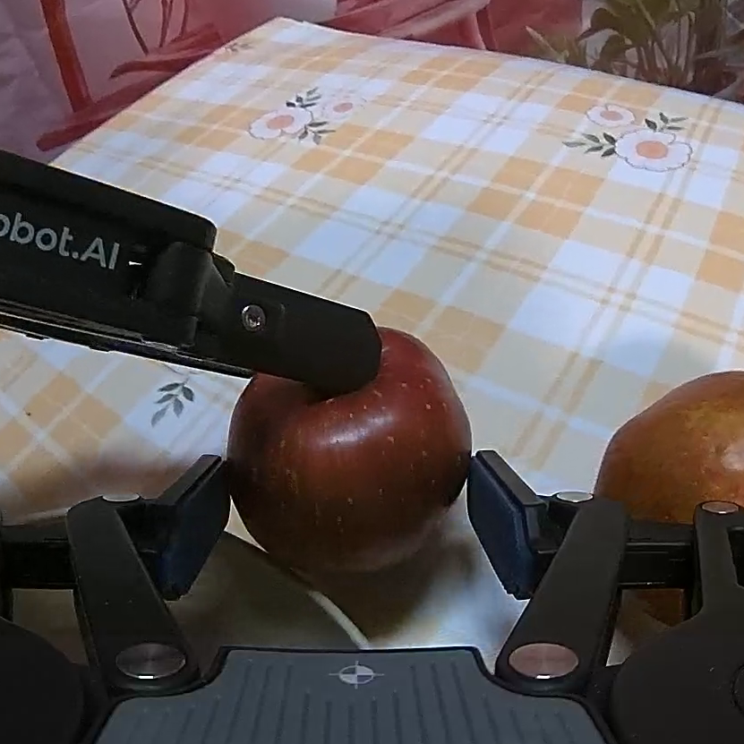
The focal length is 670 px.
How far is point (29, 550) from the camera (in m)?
0.082
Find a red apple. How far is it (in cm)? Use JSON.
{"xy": [341, 485], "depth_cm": 12.3}
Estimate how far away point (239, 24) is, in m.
0.568
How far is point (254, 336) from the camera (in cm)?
11.4
